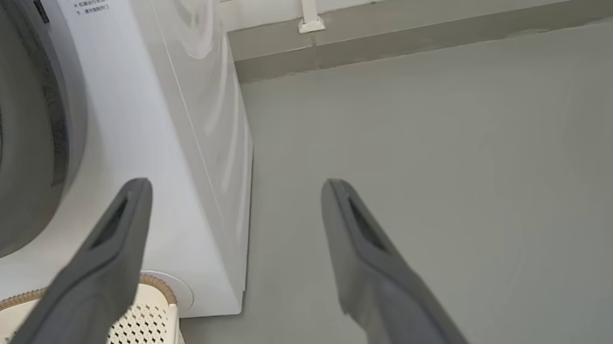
Relative to the camera, the spot at column 207, row 184 sits at a depth of 0.507m.
The camera is separated from the spot at column 405, row 23 by 1.165m.
For the spot at column 545, row 173 versus the spot at column 533, row 284, closer to the camera is the spot at column 533, row 284.
In camera coordinates, the spot at column 581, row 158 has a depth of 0.783m.
Measured from the camera, the spot at column 212, row 316 is 0.630m away.
distance from the spot at column 405, row 23 to the spot at column 212, row 316 is roughly 0.897m
